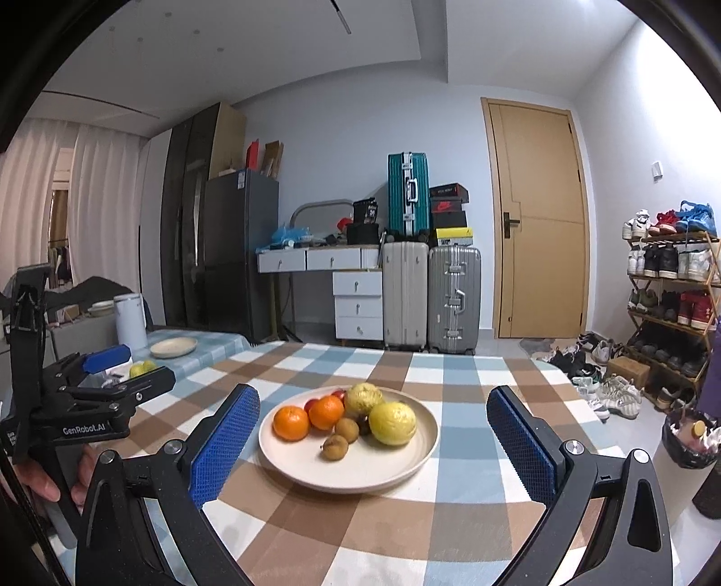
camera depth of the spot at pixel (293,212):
2.67 m.
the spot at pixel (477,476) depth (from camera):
0.23 m.
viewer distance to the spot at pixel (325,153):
2.56 m.
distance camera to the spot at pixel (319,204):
2.54 m.
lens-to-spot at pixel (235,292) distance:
2.20 m.
